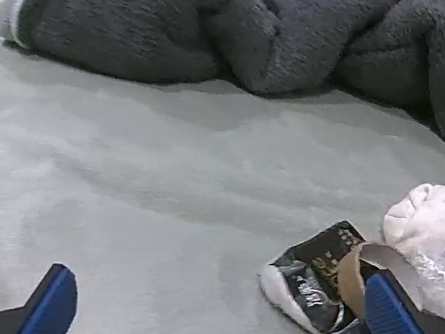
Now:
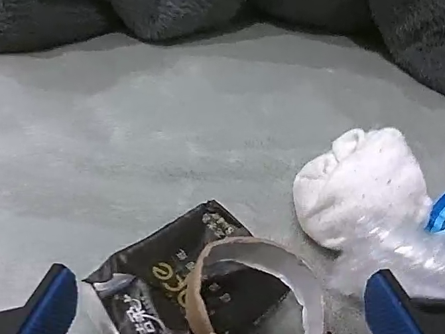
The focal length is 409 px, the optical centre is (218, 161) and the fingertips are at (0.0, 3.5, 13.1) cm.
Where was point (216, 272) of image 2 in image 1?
[356, 265]
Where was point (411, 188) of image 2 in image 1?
out of view
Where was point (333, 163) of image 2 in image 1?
[412, 206]
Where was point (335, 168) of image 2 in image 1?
[414, 211]
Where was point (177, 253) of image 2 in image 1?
[325, 252]
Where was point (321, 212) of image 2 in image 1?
[406, 240]
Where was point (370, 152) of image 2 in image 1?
[437, 201]
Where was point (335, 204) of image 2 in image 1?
[415, 235]
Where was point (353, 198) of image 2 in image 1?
[427, 232]
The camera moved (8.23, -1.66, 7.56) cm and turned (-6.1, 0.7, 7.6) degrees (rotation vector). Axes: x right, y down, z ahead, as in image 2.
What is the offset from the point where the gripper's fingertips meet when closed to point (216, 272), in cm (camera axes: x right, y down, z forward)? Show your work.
In image 1: (356, 265)
Lens distortion: too large to triangulate
Estimated depth ~ 15.6 cm
Right of the camera ~ -0.1 cm
Down from the camera ~ 4.4 cm
From the fingertips = (right, down, depth) - fingertips = (-0.1, 4.4, 15.6) - (0.0, 3.5, 13.1) = (-0.1, 0.9, 2.5) cm
Between the fingers? no
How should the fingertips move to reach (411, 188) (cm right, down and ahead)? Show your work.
In image 1: out of view, so can't triangulate
Estimated depth ~ 16.6 cm
Right of the camera ~ 8.5 cm
Down from the camera ~ 1.2 cm
From the fingertips = (right, down, depth) - fingertips = (8.5, 1.2, 16.6) - (0.0, 3.5, 13.1) = (8.5, -2.3, 3.5) cm
Between the fingers? no
